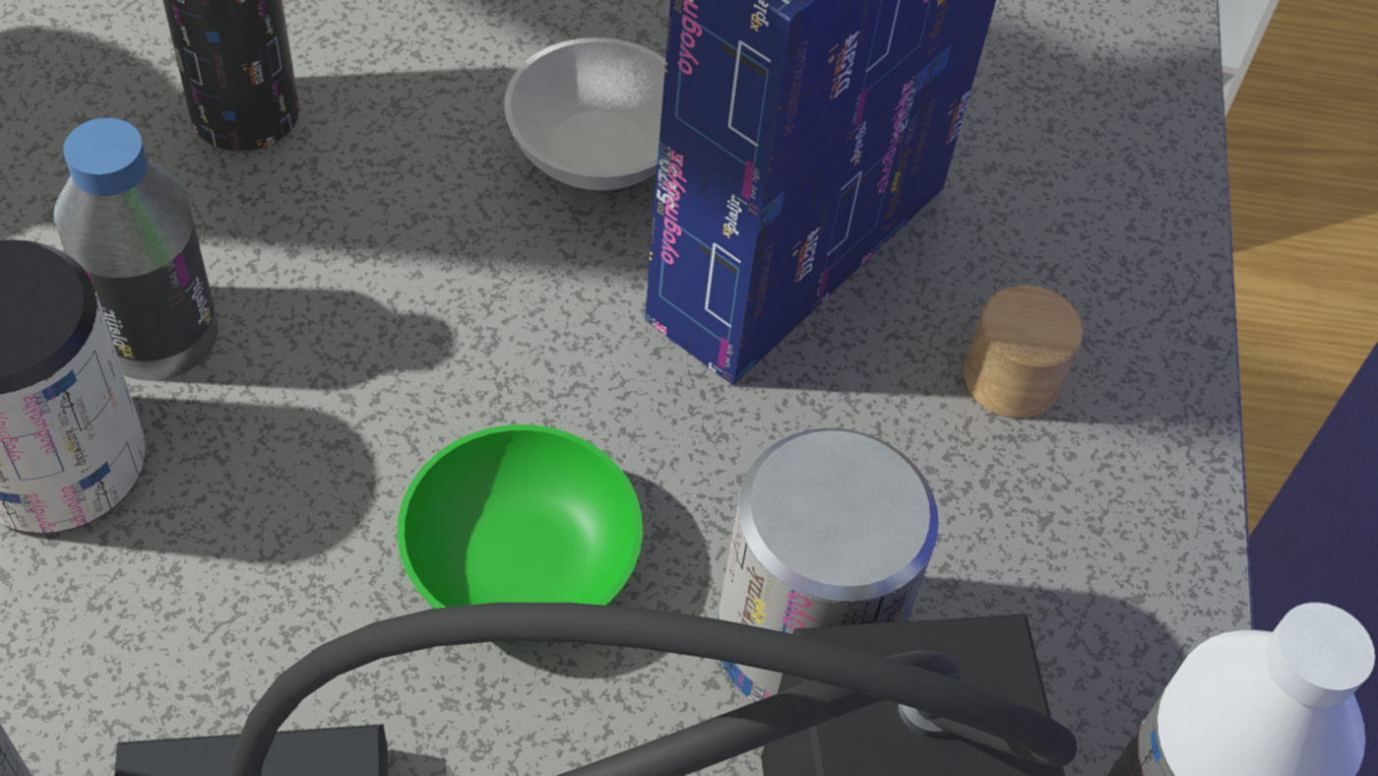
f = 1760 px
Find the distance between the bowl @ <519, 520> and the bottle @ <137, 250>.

about 19.2 centimeters

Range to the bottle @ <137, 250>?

about 71.7 centimeters

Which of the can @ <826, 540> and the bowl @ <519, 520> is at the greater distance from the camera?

the bowl

